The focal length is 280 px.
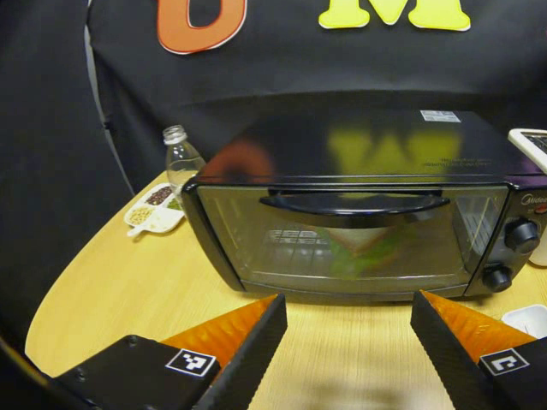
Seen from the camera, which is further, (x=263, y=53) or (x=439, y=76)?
(x=263, y=53)

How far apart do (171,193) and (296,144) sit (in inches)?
15.10

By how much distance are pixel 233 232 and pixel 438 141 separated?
0.215 metres

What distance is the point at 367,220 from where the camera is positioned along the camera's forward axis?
0.170m

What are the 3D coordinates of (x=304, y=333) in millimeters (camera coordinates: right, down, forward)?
(24, 164, 277)

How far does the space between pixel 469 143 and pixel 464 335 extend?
8.14 inches

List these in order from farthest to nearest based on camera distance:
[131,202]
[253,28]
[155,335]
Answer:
1. [131,202]
2. [253,28]
3. [155,335]

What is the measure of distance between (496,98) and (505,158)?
41.6cm

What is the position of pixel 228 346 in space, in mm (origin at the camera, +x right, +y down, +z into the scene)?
(-23, 66, 100)

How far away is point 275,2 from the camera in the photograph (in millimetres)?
445

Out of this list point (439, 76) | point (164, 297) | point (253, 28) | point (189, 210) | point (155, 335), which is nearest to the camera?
point (189, 210)

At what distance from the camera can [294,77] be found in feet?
1.730

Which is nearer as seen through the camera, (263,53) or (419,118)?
(419,118)

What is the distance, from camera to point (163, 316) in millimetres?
333

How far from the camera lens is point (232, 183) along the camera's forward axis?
8.49 inches

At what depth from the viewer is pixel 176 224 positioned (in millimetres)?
495

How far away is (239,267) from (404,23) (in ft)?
1.904

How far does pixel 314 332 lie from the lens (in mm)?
275

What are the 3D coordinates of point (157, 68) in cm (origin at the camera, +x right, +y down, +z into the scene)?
(-33.7, -38.1, 59.5)

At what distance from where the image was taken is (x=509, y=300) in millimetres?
216

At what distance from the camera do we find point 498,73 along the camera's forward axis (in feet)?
1.193

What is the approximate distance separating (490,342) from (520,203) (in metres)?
0.141
